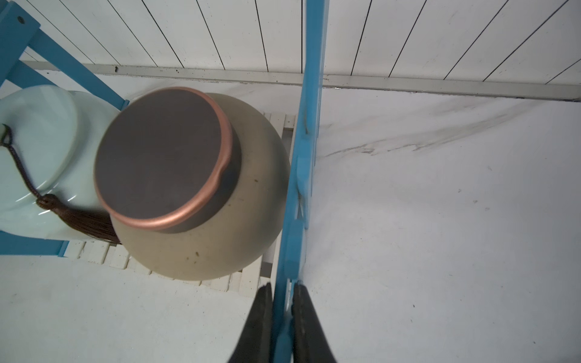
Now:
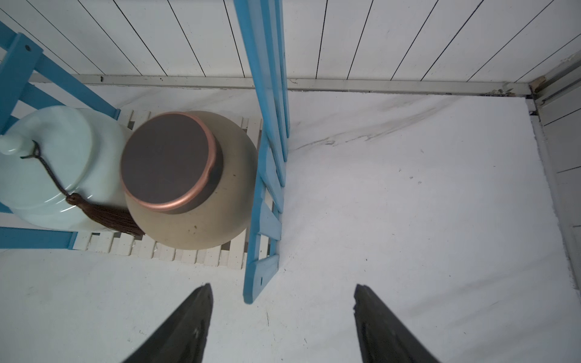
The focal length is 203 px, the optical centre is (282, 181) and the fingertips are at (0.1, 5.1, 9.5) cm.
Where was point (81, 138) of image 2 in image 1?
[66, 124]
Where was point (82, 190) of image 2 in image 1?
[60, 190]
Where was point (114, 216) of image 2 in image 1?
[102, 225]
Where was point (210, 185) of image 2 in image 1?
[221, 194]
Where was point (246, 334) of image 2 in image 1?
out of view
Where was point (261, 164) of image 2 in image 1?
[299, 165]
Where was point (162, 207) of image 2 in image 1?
[149, 225]
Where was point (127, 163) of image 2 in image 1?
[104, 155]
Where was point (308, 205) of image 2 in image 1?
[338, 226]
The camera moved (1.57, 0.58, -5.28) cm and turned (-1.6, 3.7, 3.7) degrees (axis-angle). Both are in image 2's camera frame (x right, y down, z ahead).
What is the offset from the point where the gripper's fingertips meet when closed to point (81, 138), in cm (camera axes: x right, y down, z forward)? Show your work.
Same point in image 1: (66, 124)
Lens distortion: small
Without the rotation = (66, 124) rotated by (1.6, -3.7, -3.7) degrees = (30, 129)
Shift in x = 30 - 81 = -51 px
Pixels from centre = 30 - 282 = -252 px
Depth = (focal length × move right - pixels from centre × move ahead) / shift = (203 × 1.57 - (-252) × (-5.28)) / (-51) = (318.71 - 1330.56) / (-51) = -1011.85 / (-51) = 19.8 cm
Right of the camera ≈ -19.7 cm
Down from the camera ≈ -3.9 cm
From the fingertips = (right, down, depth) - fingertips = (-19.7, -3.9, 19.8) - (0.1, 5.1, 9.5) = (-19.8, -9.0, 10.3) cm
Would the fingertips close on that exact spot? no
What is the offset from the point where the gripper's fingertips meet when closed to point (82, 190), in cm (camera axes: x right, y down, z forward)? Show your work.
Same point in image 1: (60, 190)
Lens distortion: small
Without the rotation = (60, 190) rotated by (1.6, -3.7, -3.7) degrees = (30, 201)
Shift in x = 30 - 82 = -52 px
Pixels from centre = 30 - 282 = -252 px
Depth = (focal length × move right - pixels from centre × move ahead) / shift = (203 × 1.57 - (-252) × (-5.28)) / (-52) = (318.71 - 1330.56) / (-52) = -1011.85 / (-52) = 19.5 cm
Right of the camera ≈ -19.3 cm
Down from the camera ≈ 0.7 cm
From the fingertips = (right, down, depth) - fingertips = (-19.3, 0.7, 19.5) - (0.1, 5.1, 9.5) = (-19.4, -4.4, 10.0) cm
Would the fingertips close on that exact spot? no
